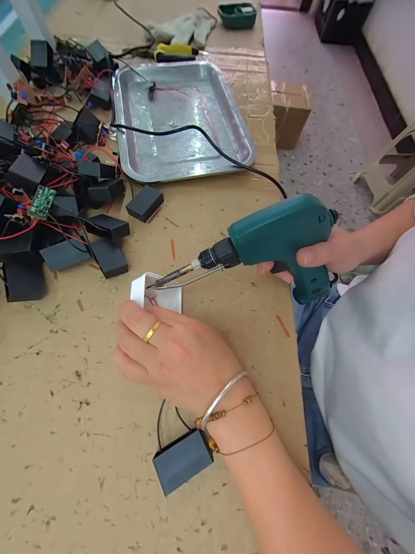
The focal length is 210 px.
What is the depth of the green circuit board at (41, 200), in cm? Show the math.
Edges: (47, 187), (35, 218)
True size ≈ 3.8 cm
Apparent size = √((47 - 35)² + (218 - 187)²) = 33 px
Depth = focal length · true size / apparent size = 210 · 3.8 / 33 = 24.2 cm
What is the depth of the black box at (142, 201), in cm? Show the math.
Edges: (158, 190), (133, 217)
True size ≈ 5.2 cm
Apparent size = √((158 - 133)² + (217 - 190)²) = 37 px
Depth = focal length · true size / apparent size = 210 · 5.2 / 37 = 29.5 cm
